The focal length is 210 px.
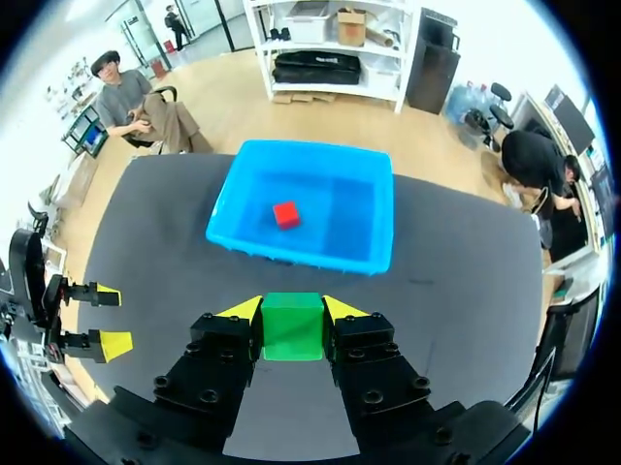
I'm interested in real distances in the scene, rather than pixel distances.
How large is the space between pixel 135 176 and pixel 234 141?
111.4 centimetres

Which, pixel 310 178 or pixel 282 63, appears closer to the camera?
pixel 310 178

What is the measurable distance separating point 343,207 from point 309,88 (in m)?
1.504

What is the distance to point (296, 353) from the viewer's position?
9.3 centimetres

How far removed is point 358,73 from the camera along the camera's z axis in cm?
121.5

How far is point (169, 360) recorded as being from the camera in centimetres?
24.1

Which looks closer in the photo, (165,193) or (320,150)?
(320,150)

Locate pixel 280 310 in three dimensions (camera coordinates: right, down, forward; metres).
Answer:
(-0.009, 0.042, 0.095)

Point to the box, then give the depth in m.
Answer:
(242, 201), 0.317 m

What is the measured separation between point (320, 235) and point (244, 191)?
0.457ft

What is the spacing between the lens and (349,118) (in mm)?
1372

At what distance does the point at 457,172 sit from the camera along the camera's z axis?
1.116 meters

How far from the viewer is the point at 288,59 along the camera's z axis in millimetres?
1262

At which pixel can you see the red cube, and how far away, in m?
[286, 215], 0.287 m

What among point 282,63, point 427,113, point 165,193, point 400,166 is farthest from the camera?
point 427,113

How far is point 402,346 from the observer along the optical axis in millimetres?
228

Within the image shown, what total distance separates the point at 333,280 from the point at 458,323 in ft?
0.737

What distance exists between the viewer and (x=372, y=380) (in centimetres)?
5.0

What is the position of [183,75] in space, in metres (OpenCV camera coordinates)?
(-1.866, -2.440, 2.243)
